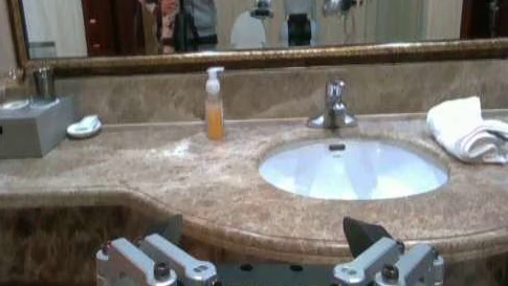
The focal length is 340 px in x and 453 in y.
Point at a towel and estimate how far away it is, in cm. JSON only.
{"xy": [473, 139], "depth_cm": 67.8}
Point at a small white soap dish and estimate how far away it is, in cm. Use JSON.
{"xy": [89, 125], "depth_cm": 89.9}
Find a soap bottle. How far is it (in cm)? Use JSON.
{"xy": [213, 88], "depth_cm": 82.9}
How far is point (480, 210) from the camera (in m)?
0.54
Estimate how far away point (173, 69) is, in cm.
91.5
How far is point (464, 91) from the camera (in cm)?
91.7
